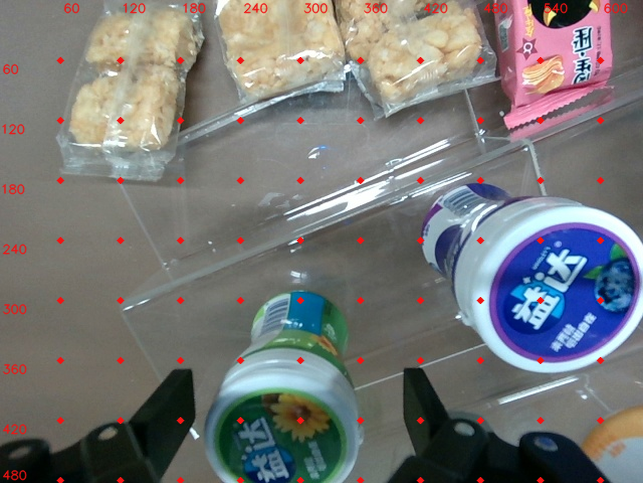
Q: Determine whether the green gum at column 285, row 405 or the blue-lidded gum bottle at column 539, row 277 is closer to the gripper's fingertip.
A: the green gum
